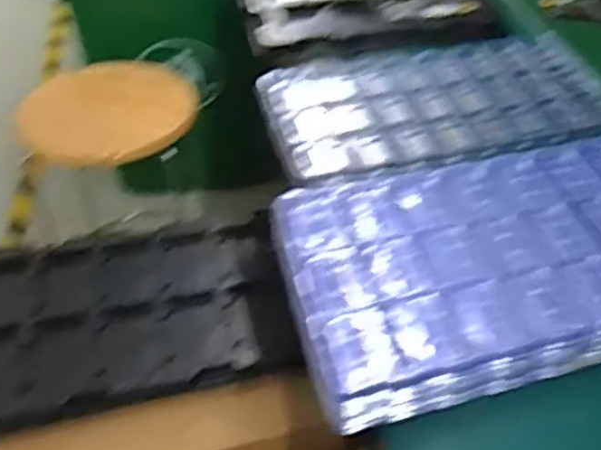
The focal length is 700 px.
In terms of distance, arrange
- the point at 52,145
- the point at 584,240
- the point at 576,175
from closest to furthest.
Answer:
1. the point at 584,240
2. the point at 576,175
3. the point at 52,145

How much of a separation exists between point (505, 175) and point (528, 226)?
70 millimetres

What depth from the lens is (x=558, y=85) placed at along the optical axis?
823 mm

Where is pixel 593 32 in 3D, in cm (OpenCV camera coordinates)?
(40.6, -26.8, 90.9)

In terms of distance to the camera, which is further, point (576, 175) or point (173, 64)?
point (173, 64)

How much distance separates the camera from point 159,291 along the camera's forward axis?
3.633 feet

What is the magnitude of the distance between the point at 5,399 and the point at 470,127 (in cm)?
65.5

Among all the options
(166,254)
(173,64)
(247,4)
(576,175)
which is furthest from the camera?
(173,64)

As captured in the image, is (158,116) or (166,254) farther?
(158,116)

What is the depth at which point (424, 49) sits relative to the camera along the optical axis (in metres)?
0.89

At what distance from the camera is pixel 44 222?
5.434 feet

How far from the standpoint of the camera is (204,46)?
154.2 centimetres

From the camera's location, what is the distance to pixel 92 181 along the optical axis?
65.10 inches

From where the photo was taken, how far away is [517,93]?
2.678 feet

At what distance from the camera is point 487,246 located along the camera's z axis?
564 millimetres

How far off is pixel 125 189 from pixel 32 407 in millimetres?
839

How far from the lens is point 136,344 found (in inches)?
39.08

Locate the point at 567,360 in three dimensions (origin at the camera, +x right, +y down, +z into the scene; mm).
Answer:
(203, 103, 511)

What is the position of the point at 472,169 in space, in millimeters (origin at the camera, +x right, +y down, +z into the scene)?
(163, -52, 641)

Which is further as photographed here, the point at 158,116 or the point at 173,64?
the point at 173,64

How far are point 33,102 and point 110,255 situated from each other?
41.0cm

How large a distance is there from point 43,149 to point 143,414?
59.5cm

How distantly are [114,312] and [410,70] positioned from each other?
0.53m
